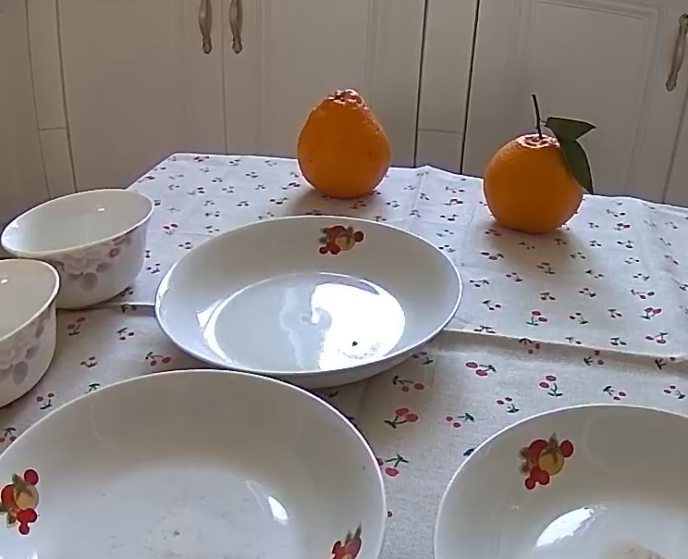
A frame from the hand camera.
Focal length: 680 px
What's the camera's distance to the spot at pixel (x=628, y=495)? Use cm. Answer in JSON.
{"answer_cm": 28.7}
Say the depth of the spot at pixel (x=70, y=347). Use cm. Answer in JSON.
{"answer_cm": 41.6}
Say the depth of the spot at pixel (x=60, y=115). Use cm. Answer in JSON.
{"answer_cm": 138.5}
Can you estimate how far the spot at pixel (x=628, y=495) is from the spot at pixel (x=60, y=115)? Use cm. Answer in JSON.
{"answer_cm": 141.1}
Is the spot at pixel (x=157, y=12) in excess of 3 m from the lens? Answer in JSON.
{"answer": false}
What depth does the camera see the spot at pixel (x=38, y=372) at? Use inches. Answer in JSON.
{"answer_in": 14.6}
